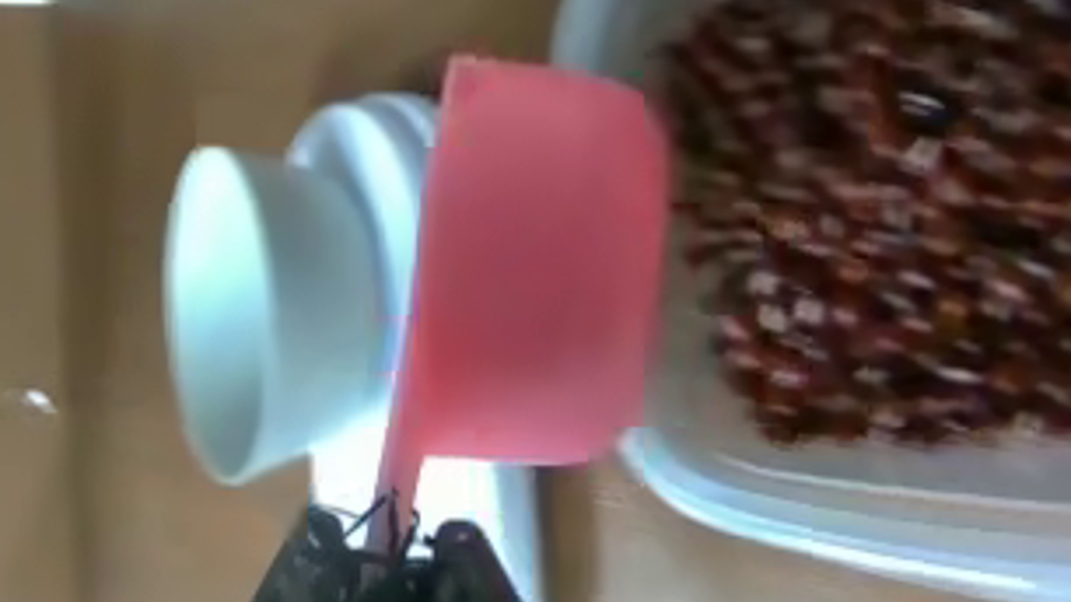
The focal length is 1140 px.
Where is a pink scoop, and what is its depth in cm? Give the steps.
Pixel: (533, 323)
Edges: (413, 286), (655, 322)
Apparent span = sqrt((655 - 413)^2 + (322 - 286)^2) = 245 px
True span ≈ 2.6 cm
Depth = focal length * true span / apparent span = 1140 * 2.6 / 245 = 12.1 cm
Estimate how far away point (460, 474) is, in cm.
38.1
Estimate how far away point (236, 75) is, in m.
0.658
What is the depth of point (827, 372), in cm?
20.2
